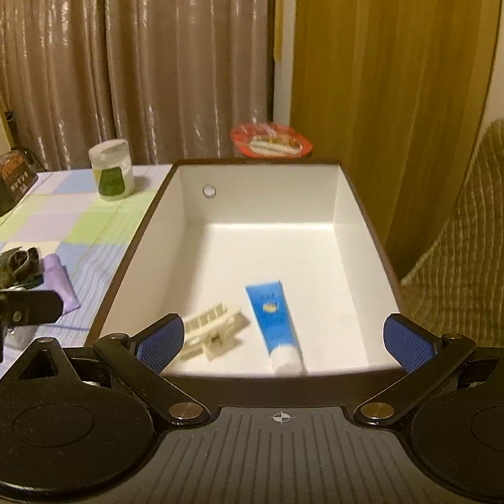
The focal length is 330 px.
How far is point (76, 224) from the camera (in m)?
0.518
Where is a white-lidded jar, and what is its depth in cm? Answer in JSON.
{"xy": [110, 176], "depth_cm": 55.2}
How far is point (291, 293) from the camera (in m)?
0.411
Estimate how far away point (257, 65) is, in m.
1.313
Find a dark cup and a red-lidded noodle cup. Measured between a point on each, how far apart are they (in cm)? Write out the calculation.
Dark cup: pixel (4, 189), depth ≈ 52.4 cm
Red-lidded noodle cup: pixel (271, 141), depth ≈ 57.9 cm
Gap across the image ≈ 59.9 cm
Depth gap = 57.9 − 52.4 = 5.5 cm
Total distance = √(gap across the image² + depth gap²) = √(59.9² + 5.5²) = 60.2 cm
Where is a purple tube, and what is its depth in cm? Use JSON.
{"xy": [60, 281], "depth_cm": 38.3}
